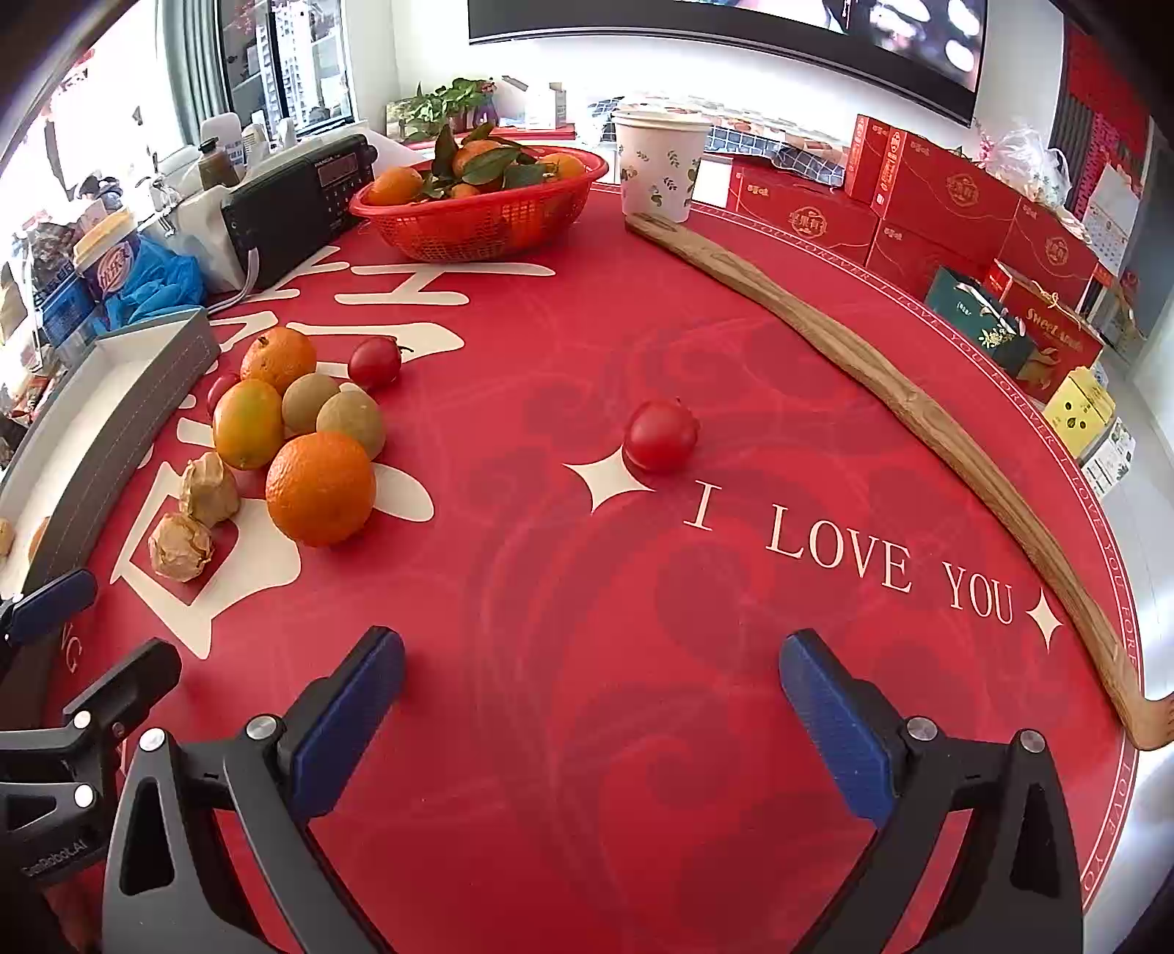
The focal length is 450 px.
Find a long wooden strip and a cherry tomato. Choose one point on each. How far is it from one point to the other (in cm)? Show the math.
Long wooden strip: at (817, 326), depth ≈ 19.2 cm
Cherry tomato: at (662, 432), depth ≈ 13.6 cm
Gap across the image ≈ 11.2 cm
Depth gap = 19.2 − 13.6 = 5.6 cm
Straight-line distance = √(gap across the image² + depth gap²) = √(11.2² + 5.6²) = 12.5 cm
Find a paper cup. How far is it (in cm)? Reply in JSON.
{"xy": [658, 147], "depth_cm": 23.1}
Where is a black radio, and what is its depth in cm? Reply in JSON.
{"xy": [287, 210], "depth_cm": 23.0}
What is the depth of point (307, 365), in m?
0.164
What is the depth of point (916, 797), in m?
0.045
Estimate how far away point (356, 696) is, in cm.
8.0
